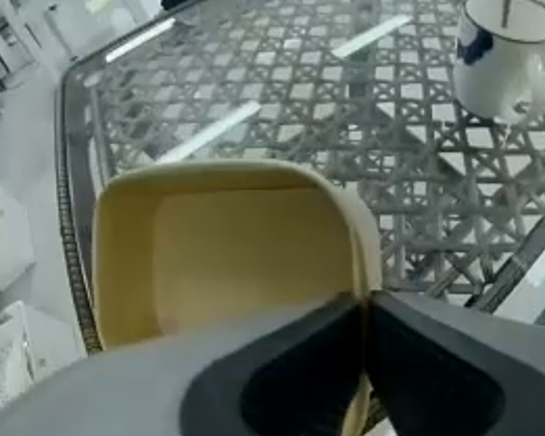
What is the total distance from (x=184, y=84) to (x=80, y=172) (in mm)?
152

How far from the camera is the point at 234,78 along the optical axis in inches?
13.46

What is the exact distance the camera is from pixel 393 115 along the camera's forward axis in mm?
262

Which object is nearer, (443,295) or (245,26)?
(443,295)

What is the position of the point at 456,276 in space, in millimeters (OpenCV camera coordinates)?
(122, 46, 195)

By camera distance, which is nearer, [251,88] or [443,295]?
[443,295]

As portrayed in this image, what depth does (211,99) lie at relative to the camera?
33.6 cm

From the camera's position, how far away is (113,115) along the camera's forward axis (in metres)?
0.367

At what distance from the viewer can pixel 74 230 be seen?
0.964 ft

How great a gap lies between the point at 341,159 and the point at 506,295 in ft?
0.545

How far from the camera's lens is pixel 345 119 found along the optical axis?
27.6 centimetres

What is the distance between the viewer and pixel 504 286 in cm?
18.0

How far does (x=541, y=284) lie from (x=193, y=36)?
0.490 meters

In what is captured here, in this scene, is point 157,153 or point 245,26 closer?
point 157,153

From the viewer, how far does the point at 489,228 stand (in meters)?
0.197

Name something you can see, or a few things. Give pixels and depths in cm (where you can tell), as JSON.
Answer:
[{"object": "container", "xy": [224, 259]}, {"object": "white cup", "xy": [502, 51], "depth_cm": 15.2}, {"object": "table", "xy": [318, 78], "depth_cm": 30.9}]

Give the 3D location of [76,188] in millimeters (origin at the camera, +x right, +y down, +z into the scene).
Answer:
(-205, -22, 322)

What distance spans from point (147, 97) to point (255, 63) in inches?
5.46
